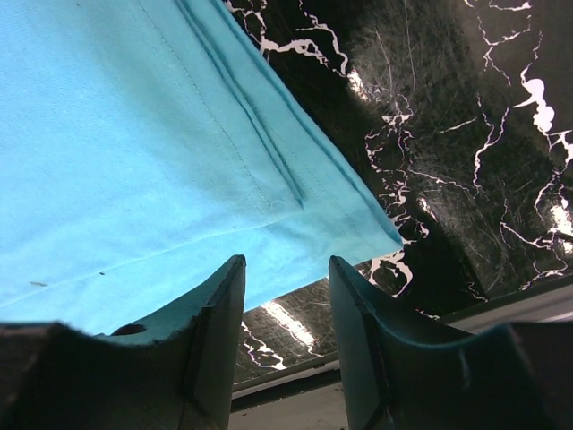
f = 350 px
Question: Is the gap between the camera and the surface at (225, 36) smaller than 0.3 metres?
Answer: yes

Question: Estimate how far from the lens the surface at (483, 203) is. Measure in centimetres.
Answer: 18.8 centimetres

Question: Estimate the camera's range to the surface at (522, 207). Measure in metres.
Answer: 0.189 metres

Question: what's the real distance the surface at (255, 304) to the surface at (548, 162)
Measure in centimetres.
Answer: 18.6 centimetres

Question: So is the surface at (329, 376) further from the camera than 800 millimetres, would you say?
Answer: no

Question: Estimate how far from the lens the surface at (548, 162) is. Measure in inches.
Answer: 6.7 inches

